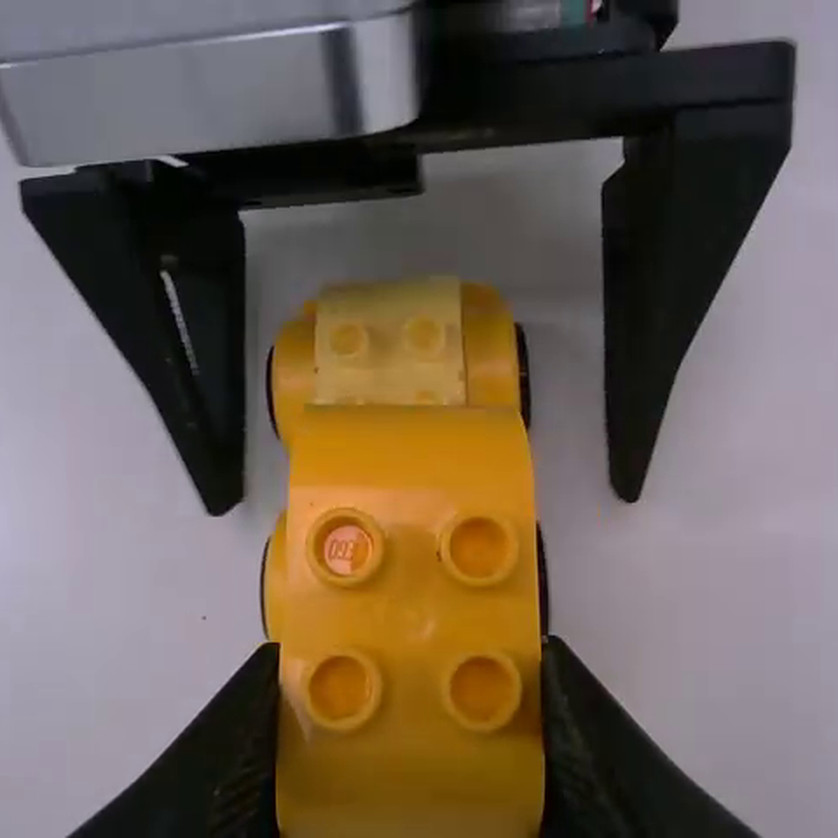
What offset, measured in the gripper's frame, separates the fingertips from the rounded block near <411, 592> in metres? Count right and up and forward as positive. 0.000, 0.019, -0.005
